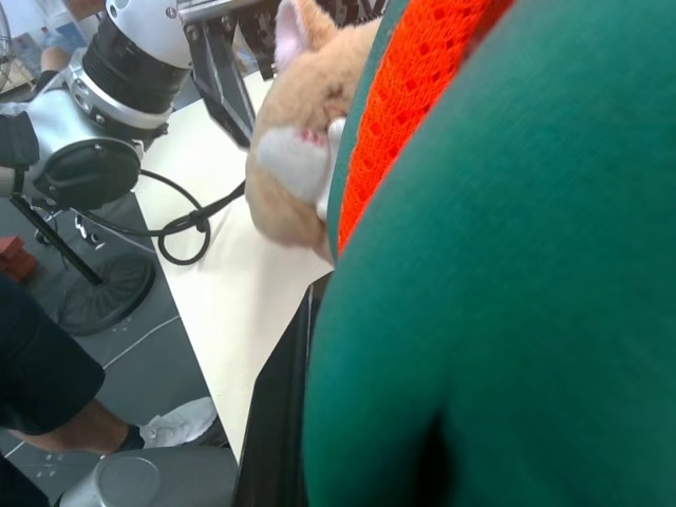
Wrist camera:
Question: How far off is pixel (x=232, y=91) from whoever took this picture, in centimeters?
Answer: Estimated at 17.3 centimeters.

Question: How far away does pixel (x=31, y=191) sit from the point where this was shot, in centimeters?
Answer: The camera is 27.1 centimeters from pixel (x=31, y=191).

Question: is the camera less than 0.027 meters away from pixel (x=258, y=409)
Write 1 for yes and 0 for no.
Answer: 0

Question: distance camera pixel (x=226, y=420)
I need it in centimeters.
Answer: It's roughly 24.7 centimeters from the lens.

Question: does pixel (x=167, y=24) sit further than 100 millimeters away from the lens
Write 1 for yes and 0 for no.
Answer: 1

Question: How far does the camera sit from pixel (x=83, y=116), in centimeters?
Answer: The camera is 25.7 centimeters from pixel (x=83, y=116).

